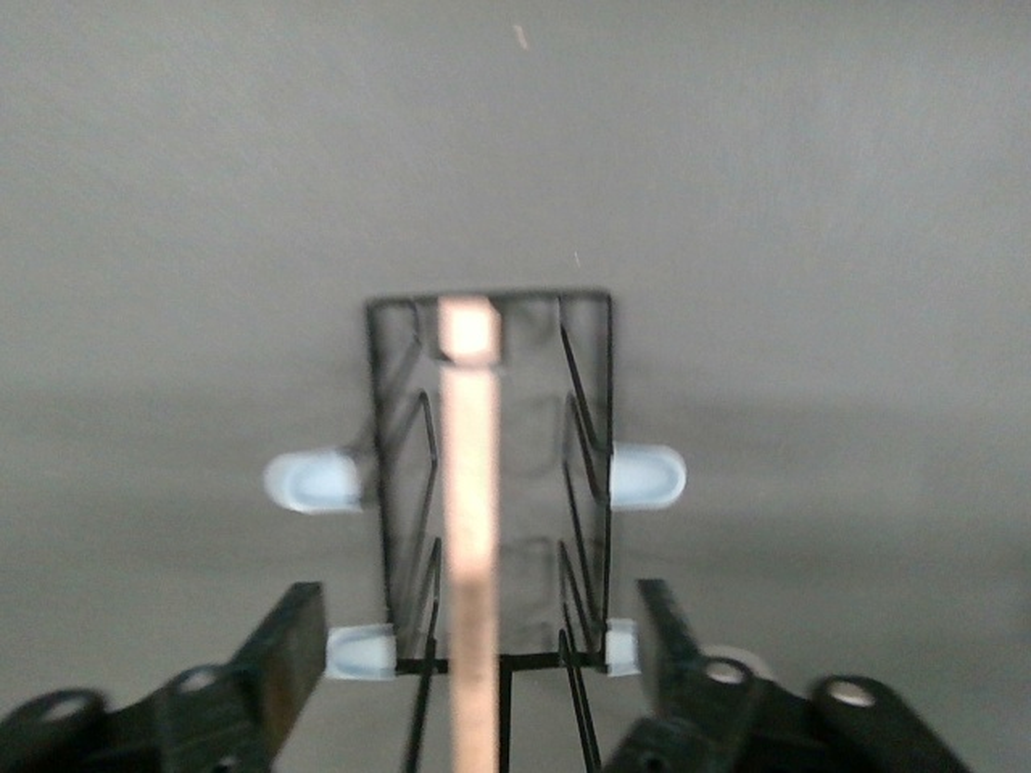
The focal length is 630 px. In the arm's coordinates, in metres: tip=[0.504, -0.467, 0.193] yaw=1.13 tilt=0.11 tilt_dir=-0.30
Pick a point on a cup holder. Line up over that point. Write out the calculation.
Cup holder: pixel (609, 556)
Spot straight below the gripper: (488, 539)
Offset right in the image ≈ 0.066 m
Offset up in the image ≈ -0.077 m
Image right, in the arm's axes = (cos(yaw), sin(yaw)) = (cos(1.13), sin(1.13)) = (0.427, 0.904)
Image up, in the arm's axes = (-sin(yaw), cos(yaw)) = (-0.904, 0.427)
Move = offset right × image right + offset up × image up = 0.066 × (0.427, 0.904) + (-0.077) × (-0.904, 0.427) = (0.098, 0.027) m
Target = tip + move = (0.504, -0.467) + (0.098, 0.027) = (0.602, -0.440) m
Length of the move = √(0.098² + 0.027²) = 0.102 m
Lined up already (within 0.02 m)? 0.102 ≥ 0.02, so no
